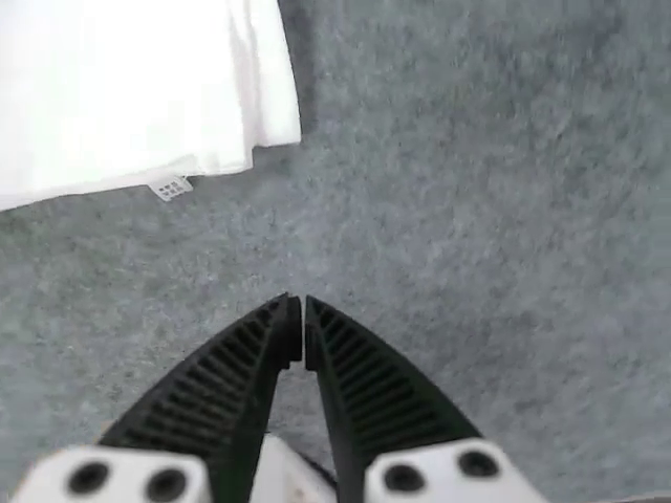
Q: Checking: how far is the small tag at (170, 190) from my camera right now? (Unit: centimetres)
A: 20.1 cm
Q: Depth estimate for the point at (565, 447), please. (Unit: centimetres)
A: 24.4 cm
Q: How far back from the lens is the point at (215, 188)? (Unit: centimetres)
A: 20.1 cm
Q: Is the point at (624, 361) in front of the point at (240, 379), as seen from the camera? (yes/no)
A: no
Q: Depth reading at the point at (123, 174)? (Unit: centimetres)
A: 19.8 cm
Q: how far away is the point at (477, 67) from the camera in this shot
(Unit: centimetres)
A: 19.2 cm
